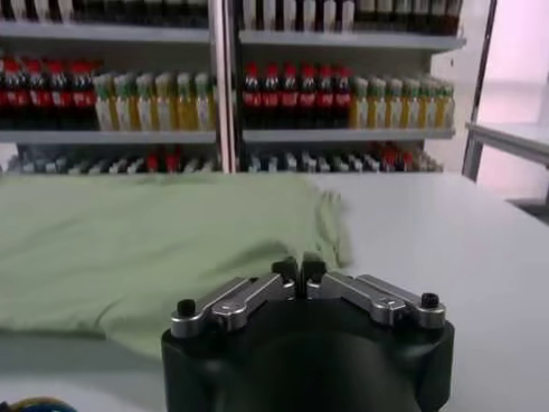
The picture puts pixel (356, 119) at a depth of 1.47 m.
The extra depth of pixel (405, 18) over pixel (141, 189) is 0.77 m.
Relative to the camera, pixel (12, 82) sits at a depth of 1.39 m.
